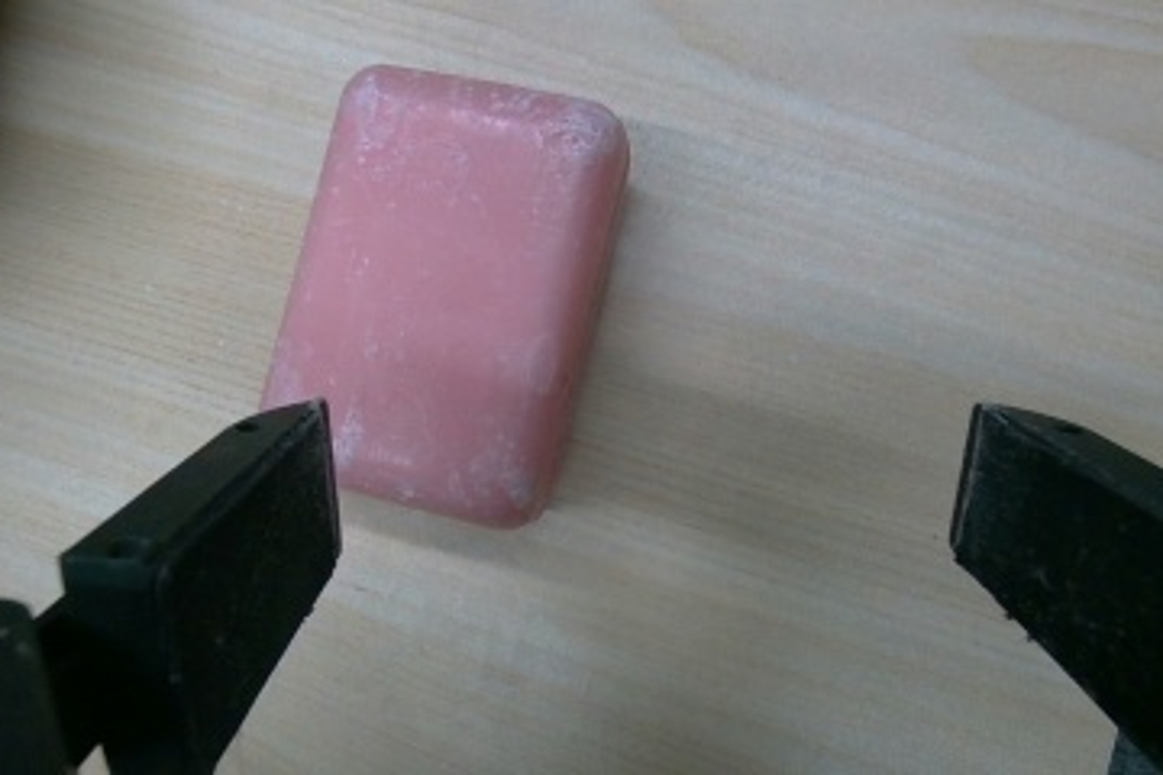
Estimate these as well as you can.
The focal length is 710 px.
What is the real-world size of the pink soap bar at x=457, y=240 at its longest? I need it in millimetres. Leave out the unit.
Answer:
74
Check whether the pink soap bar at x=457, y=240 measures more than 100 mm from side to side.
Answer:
no
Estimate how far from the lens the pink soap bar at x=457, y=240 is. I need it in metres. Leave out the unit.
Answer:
0.121
